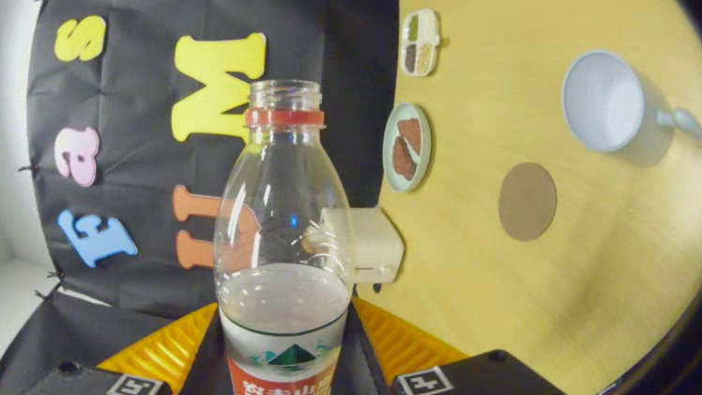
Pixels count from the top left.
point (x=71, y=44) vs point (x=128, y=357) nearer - Point (x=128, y=357).
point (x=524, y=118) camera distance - 35 cm.
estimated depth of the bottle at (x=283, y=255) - 10 cm.
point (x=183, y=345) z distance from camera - 9 cm.
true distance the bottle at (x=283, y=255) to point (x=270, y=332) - 4 cm.
